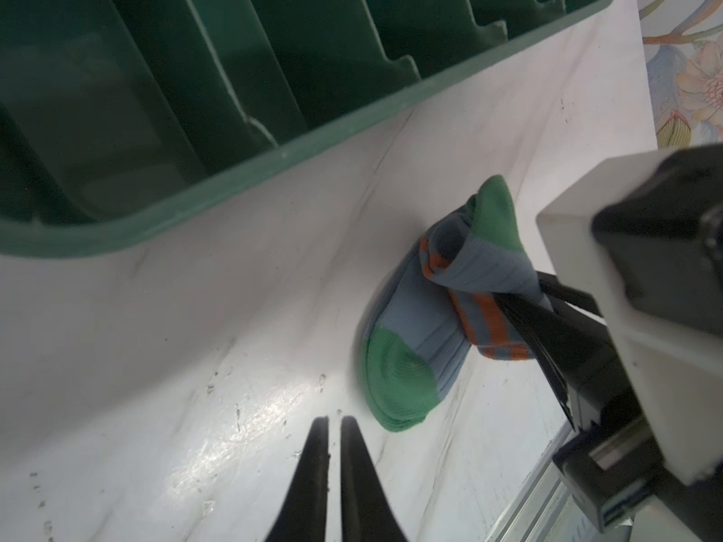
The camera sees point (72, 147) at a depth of 11 cm.
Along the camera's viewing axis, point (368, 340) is 19 cm out.
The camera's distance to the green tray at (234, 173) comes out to 6 cm.
